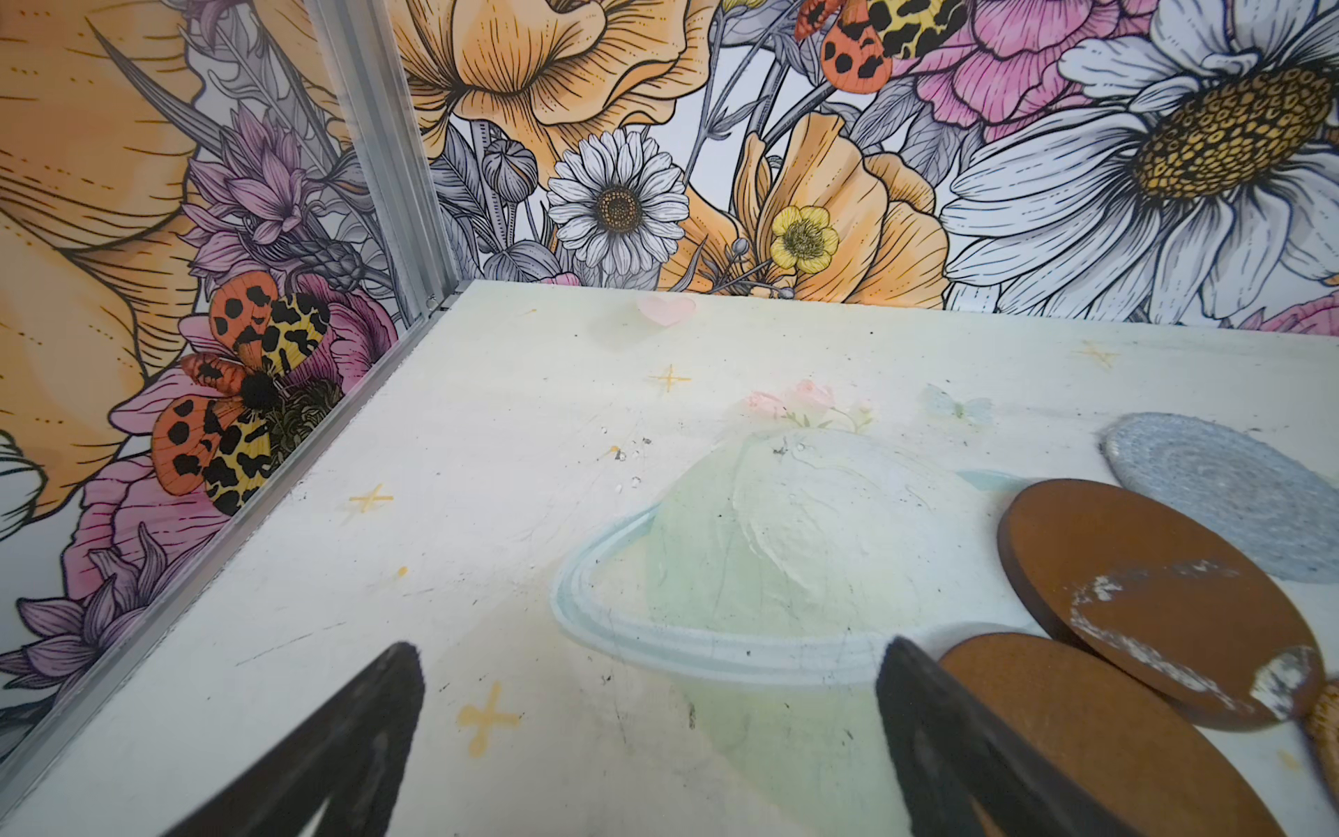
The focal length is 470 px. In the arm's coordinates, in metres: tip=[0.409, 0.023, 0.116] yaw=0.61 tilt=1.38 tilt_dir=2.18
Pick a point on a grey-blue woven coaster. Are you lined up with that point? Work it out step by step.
Grey-blue woven coaster: at (1183, 460)
Spot straight below the gripper: (649, 827)
Error right in the image ≈ 0.307 m
Error up in the image ≈ 0.148 m
Image right, in the arm's axes = (cos(yaw), sin(yaw)) = (cos(0.61), sin(0.61)) = (0.820, 0.573)
Image up, in the arm's axes = (-sin(yaw), cos(yaw)) = (-0.573, 0.820)
Move = error right · image right + error up · image up = 0.307 · (0.820, 0.573) + 0.148 · (-0.573, 0.820) = (0.167, 0.297) m
Target = tip + move = (0.409, 0.023) + (0.167, 0.297) = (0.576, 0.320) m
Distance to move = √(0.167² + 0.297²) = 0.341 m
Lined up (within 0.02 m)? 0.341 ≥ 0.02, so no
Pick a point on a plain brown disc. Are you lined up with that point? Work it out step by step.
Plain brown disc: at (1127, 579)
Spot straight below the gripper: (649, 827)
Error right in the image ≈ 0.216 m
Error up in the image ≈ 0.076 m
Image right, in the arm's axes = (cos(yaw), sin(yaw)) = (cos(0.61), sin(0.61)) = (0.820, 0.573)
Image up, in the arm's axes = (-sin(yaw), cos(yaw)) = (-0.573, 0.820)
Move = error right · image right + error up · image up = 0.216 · (0.820, 0.573) + 0.076 · (-0.573, 0.820) = (0.134, 0.186) m
Target = tip + move = (0.409, 0.023) + (0.134, 0.186) = (0.543, 0.209) m
Distance to move = √(0.134² + 0.186²) = 0.229 m
Lined up (within 0.02 m)? 0.229 ≥ 0.02, so no
